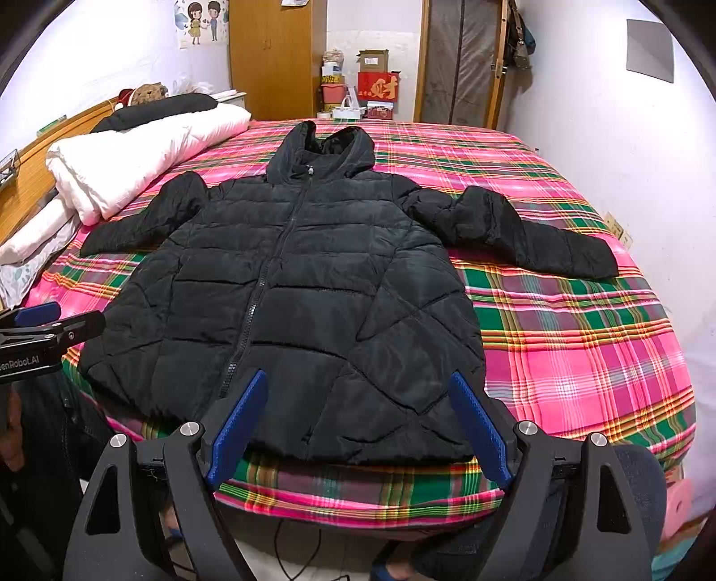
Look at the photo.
farther from camera: the spot at <357, 332> or the spot at <389, 491>? the spot at <357, 332>
Let me know the depth of the spot at <536, 461>. 5.5 centimeters
What distance separates the spot at <507, 378> from the camera? 26.9 centimeters
For this image, is the camera closer to the spot at <276, 282> or not, when compared with the spot at <466, 258>? Write 1 for yes and 0 for no. 1
